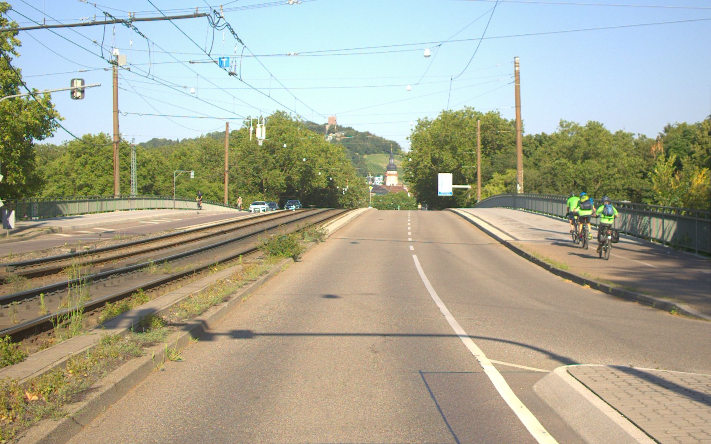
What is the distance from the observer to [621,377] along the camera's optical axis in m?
10.7

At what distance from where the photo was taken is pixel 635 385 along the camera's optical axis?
10112mm

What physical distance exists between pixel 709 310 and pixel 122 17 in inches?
930

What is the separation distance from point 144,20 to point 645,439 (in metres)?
34.5

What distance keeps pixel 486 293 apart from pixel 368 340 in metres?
8.25

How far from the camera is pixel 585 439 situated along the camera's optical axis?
8.61 metres

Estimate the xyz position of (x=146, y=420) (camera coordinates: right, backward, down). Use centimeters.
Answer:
(-150, -922, 146)

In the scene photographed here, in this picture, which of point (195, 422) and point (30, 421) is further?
point (195, 422)

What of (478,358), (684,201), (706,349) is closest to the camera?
(478,358)

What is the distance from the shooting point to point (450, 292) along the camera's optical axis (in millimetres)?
22916

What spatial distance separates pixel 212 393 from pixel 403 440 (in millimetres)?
2672

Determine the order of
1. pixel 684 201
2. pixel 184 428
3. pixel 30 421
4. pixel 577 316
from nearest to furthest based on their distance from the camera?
pixel 30 421 → pixel 184 428 → pixel 577 316 → pixel 684 201

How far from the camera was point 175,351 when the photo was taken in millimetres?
12416

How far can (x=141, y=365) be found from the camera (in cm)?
1142

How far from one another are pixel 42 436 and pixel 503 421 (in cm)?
343

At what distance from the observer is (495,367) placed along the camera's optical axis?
1234 centimetres

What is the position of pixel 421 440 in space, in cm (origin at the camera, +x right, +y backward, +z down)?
(46, -852, 149)

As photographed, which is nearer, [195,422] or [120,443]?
[120,443]

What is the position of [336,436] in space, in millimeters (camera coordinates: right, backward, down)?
(-115, -8616, 1480)

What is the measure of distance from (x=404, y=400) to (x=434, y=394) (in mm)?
465

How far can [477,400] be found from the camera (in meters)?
10.3

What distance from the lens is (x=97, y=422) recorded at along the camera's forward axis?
8.76m

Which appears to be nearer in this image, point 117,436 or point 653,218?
point 117,436
